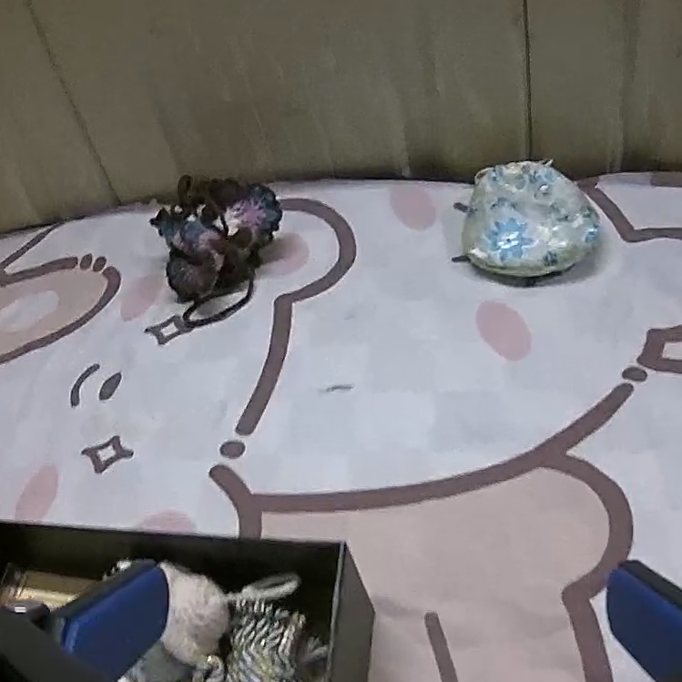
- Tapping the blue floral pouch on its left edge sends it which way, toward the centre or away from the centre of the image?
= away from the centre
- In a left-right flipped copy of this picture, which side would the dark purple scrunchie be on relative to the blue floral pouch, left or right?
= right
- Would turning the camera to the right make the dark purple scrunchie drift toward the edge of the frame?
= yes
